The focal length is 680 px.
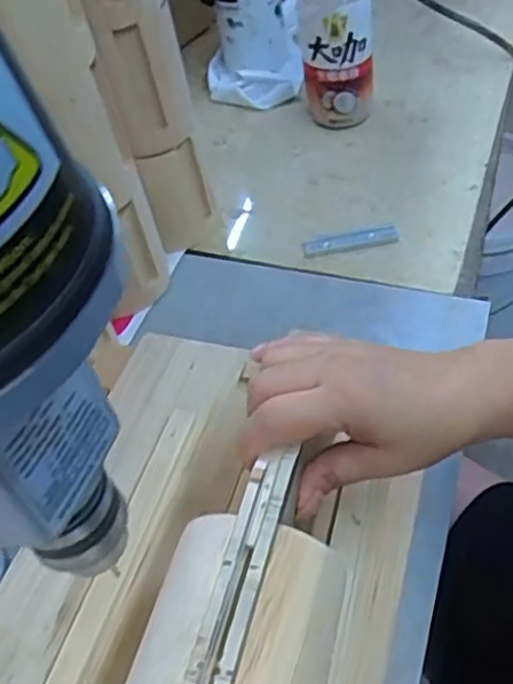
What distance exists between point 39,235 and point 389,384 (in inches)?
8.09

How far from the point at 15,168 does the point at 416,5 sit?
0.721 meters

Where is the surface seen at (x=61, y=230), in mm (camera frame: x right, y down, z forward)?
(-38, -22, 138)

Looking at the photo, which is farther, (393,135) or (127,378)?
(393,135)

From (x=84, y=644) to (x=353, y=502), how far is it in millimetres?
151

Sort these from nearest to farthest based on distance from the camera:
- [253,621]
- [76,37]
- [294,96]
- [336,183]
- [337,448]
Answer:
[253,621] < [337,448] < [76,37] < [336,183] < [294,96]

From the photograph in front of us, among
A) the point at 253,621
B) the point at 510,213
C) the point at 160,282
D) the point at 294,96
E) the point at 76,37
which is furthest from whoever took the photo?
the point at 510,213

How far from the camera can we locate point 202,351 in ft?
1.556

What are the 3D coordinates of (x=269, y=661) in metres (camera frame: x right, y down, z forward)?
(0.006, 0.121, 0.269)

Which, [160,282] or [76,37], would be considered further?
[160,282]

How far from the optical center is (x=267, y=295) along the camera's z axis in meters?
0.544

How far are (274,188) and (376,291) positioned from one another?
0.155m

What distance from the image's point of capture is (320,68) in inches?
24.17

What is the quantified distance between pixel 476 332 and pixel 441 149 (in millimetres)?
221

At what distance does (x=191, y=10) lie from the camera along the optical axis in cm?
86.3

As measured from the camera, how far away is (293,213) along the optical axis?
60.0 centimetres

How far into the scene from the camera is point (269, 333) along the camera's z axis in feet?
1.696

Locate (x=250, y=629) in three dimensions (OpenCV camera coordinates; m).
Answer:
(-0.002, 0.110, 0.272)

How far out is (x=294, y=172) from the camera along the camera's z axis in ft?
2.064

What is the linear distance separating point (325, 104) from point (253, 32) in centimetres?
13.2

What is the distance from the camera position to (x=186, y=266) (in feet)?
1.903

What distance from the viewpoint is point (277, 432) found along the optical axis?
0.312 meters

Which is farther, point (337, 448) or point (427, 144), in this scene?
point (427, 144)
